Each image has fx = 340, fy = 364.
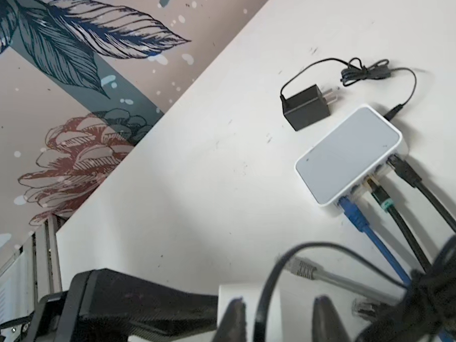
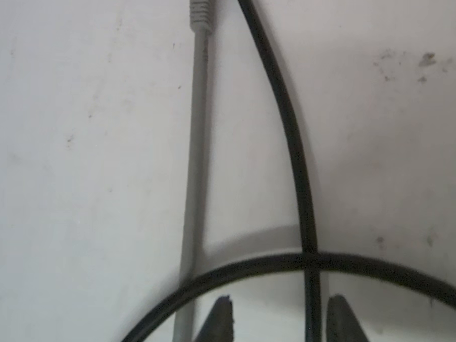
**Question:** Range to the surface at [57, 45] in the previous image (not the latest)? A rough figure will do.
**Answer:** ~61 centimeters.

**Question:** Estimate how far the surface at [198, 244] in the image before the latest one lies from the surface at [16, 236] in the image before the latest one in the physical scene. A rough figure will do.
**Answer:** ~45 centimeters.

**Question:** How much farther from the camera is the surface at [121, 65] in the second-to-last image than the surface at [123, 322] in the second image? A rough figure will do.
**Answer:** 51 centimeters.

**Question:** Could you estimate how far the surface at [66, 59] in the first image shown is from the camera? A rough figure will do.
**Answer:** ~63 centimeters.

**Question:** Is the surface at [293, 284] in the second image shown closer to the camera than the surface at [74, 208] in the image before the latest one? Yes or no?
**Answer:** Yes.

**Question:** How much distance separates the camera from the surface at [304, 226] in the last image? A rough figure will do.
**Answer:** ~13 centimeters.

